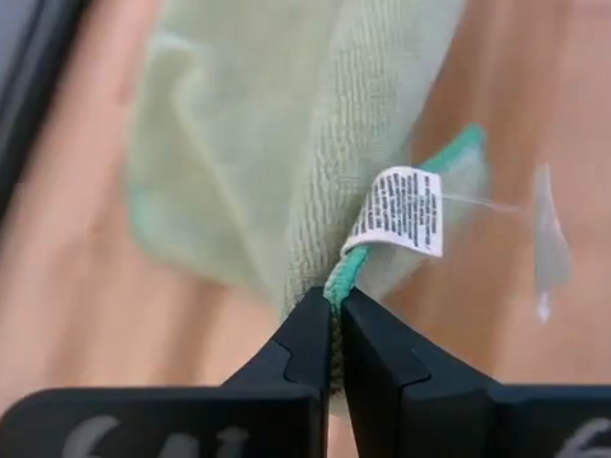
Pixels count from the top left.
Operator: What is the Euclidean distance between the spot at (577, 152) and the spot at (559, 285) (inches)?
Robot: 3.2 in
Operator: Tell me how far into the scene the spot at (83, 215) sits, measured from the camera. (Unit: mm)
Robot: 333 mm
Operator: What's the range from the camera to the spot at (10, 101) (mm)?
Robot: 362 mm
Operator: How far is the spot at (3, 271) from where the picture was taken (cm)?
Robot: 34.2 cm
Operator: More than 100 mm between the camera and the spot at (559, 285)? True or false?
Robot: true
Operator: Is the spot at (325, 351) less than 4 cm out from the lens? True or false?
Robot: false
